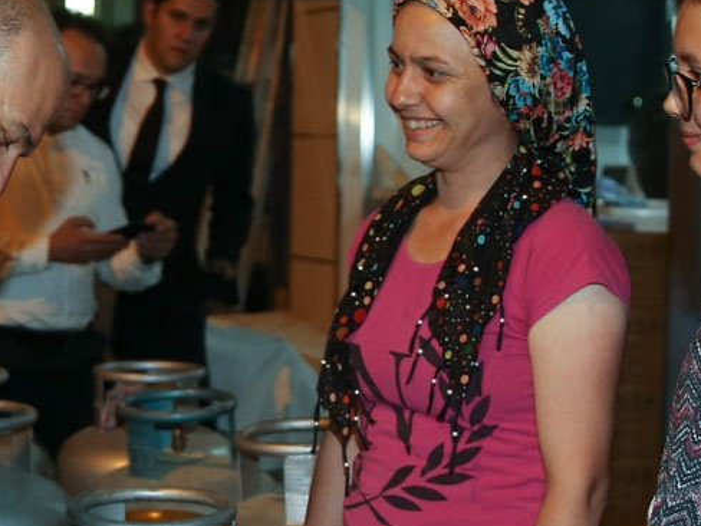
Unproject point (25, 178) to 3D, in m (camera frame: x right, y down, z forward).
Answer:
(-1.01, -0.26, 4.69)

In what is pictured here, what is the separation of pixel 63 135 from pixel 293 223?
1.75m

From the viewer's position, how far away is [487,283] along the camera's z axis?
6.84ft

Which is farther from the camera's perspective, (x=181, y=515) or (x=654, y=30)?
(x=654, y=30)

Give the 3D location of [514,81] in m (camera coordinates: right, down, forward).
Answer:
(0.22, -0.25, 2.14)

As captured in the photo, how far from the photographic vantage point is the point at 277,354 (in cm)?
503

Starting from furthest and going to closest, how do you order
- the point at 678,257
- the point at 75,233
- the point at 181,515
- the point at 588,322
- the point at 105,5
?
1. the point at 105,5
2. the point at 678,257
3. the point at 75,233
4. the point at 181,515
5. the point at 588,322

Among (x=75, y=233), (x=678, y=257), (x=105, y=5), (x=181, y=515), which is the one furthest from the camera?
(x=105, y=5)

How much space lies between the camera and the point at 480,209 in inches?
84.6

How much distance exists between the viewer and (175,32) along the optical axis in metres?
5.04

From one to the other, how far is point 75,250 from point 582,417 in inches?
105

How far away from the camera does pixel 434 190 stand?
93.4 inches

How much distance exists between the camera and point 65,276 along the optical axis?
4.54 m

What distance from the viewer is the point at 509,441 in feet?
6.86

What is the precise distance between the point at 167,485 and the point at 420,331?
1.17m

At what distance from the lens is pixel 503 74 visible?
7.00 feet

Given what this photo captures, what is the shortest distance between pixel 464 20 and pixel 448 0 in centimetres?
4

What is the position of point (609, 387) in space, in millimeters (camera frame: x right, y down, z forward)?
(340, 164, 2044)

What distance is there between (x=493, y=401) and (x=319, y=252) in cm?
414

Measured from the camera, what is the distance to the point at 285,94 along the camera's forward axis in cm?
637

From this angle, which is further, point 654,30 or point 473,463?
point 654,30

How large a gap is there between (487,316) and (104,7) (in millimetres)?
6072

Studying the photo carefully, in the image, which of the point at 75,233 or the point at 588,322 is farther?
the point at 75,233
